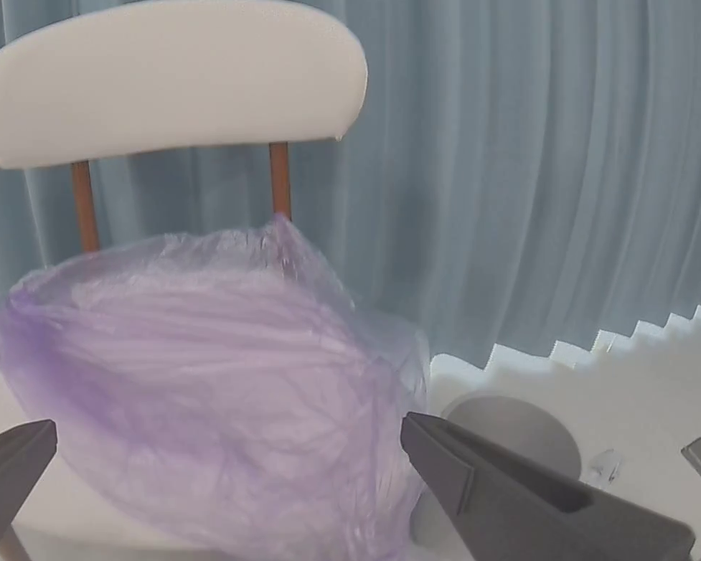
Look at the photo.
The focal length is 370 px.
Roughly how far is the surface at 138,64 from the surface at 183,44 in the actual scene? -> Around 2.4 in
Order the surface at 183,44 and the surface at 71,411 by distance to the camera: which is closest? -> The surface at 71,411
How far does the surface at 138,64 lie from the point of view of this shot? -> Around 13.7 in
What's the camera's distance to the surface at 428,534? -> Around 22.2 in
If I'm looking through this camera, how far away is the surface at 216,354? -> Around 12.1 in
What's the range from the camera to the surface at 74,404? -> Around 7.9 in
